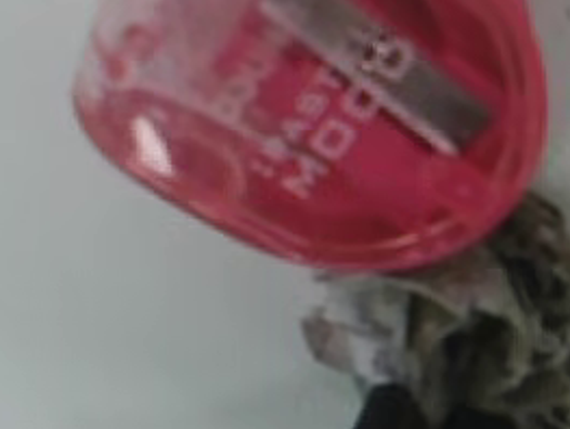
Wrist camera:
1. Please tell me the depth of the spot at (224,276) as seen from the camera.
125 mm
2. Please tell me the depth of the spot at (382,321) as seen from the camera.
116 mm
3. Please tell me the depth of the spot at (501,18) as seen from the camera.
91 mm
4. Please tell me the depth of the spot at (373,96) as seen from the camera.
93 mm
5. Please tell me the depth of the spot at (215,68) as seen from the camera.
94 mm
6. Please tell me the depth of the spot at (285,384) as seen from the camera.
132 mm
